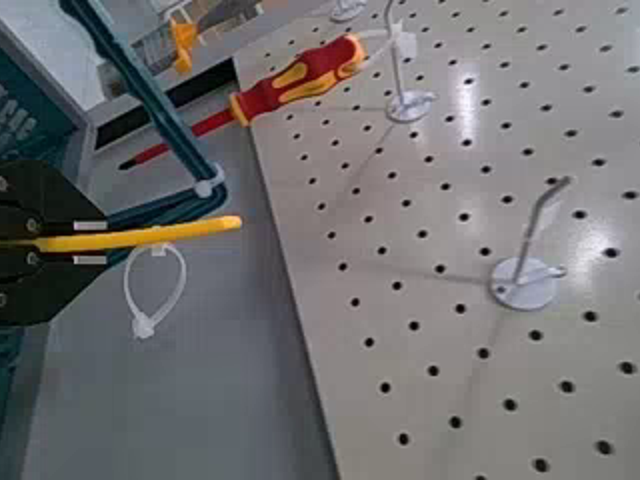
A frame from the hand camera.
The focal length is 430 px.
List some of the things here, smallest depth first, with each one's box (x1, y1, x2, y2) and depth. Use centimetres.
white zip tie: [194, 162, 226, 198], 23.2 cm
metal pegboard hook: [490, 176, 572, 310], 24.8 cm
red yellow screwdriver: [120, 34, 366, 170], 29.4 cm
white zip tie: [354, 20, 418, 70], 29.7 cm
metal pegboard hook: [384, 0, 436, 124], 35.2 cm

